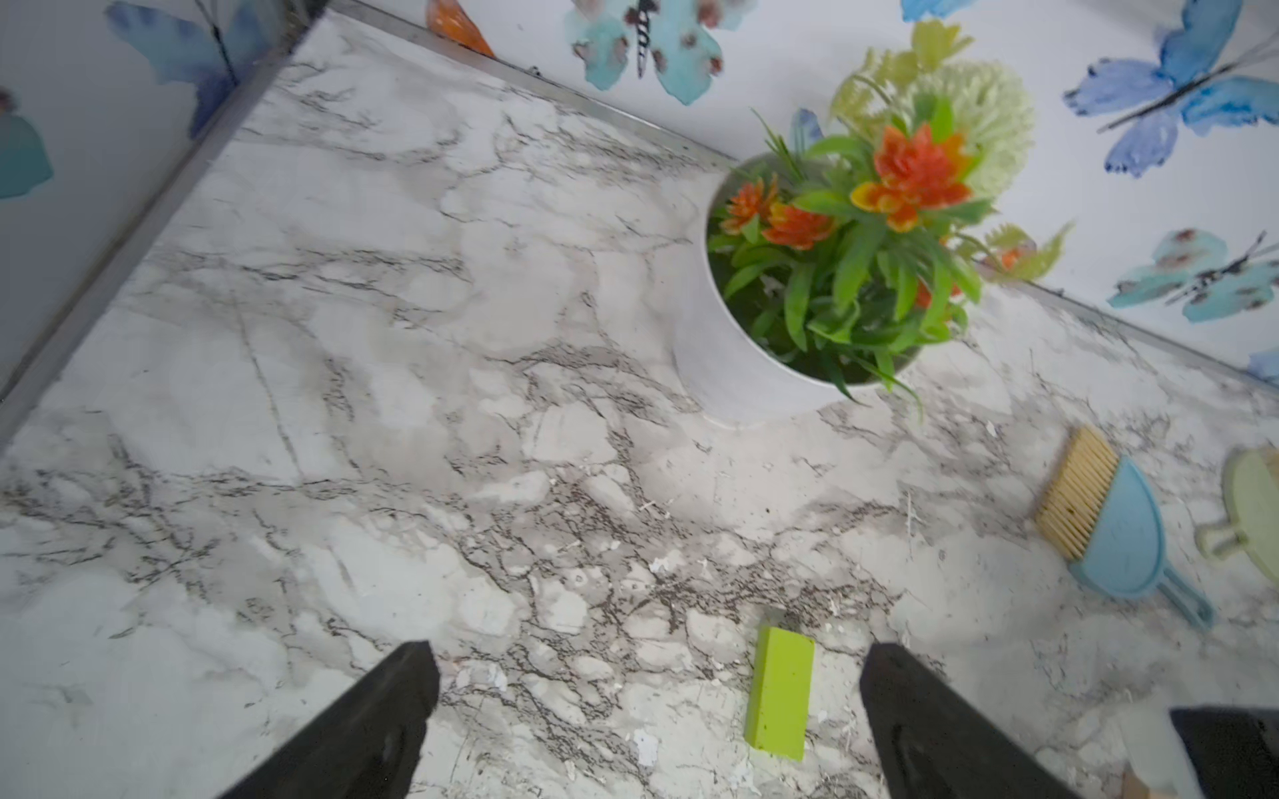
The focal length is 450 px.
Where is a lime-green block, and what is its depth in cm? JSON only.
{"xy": [783, 650], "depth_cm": 26.6}
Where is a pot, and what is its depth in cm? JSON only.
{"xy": [743, 387], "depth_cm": 23.4}
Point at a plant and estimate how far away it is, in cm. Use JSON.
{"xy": [876, 204], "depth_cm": 13.9}
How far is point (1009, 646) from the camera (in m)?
0.32
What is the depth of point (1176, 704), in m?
0.33
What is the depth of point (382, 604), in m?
0.24
